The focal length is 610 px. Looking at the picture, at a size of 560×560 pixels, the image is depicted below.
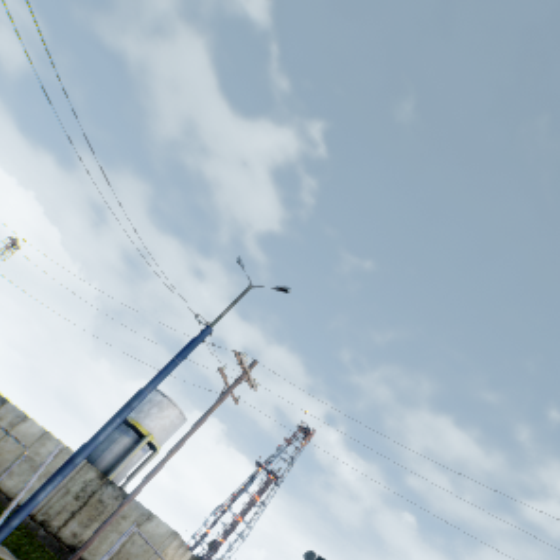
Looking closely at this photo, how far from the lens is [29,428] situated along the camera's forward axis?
86.5 feet

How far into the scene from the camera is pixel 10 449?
2580cm

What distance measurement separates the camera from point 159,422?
45784 mm

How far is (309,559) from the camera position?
25.5 meters

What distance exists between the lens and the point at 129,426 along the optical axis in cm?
4540

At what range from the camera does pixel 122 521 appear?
2357cm

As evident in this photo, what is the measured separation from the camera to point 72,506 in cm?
2407

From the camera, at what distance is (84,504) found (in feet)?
79.1
